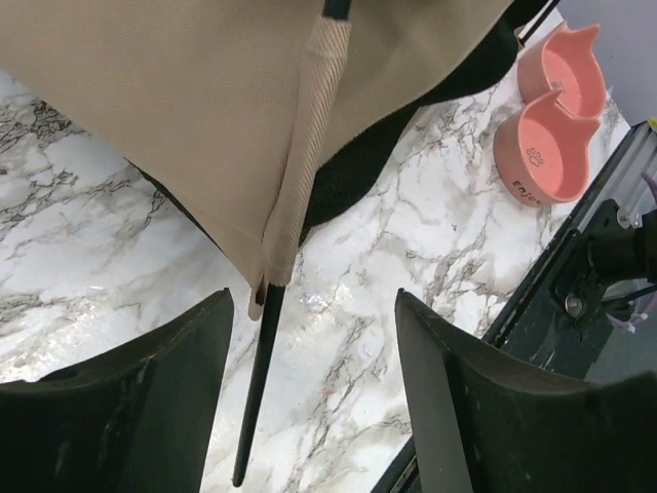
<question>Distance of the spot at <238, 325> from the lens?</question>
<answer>Close to 32.4 cm.</answer>
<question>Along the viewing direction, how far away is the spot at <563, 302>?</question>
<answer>I'd estimate 48.6 cm.</answer>
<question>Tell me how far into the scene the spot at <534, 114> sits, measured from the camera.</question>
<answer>Somewhere near 49.8 cm.</answer>
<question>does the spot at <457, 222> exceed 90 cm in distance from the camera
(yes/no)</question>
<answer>no</answer>
